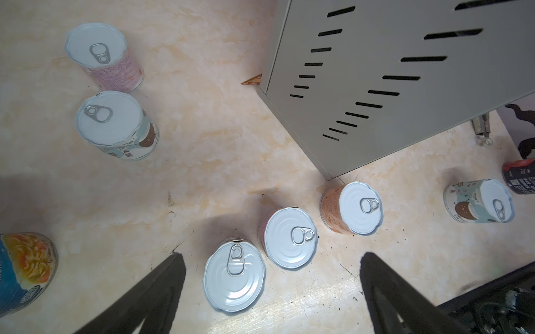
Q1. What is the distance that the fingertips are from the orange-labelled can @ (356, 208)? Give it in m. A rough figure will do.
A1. It's 0.22 meters.

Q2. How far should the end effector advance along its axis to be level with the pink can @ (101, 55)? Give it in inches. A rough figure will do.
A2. 9 inches along the approach axis.

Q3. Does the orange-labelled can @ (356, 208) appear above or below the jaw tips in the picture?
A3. The orange-labelled can @ (356, 208) appears above the jaw tips in the picture.

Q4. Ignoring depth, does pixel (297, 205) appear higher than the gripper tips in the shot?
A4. Yes.

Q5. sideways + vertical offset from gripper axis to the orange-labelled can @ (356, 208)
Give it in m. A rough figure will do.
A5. It's 0.13 meters right and 0.10 meters down.

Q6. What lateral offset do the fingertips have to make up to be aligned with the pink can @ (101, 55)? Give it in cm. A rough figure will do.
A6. 24 centimeters left, roughly.

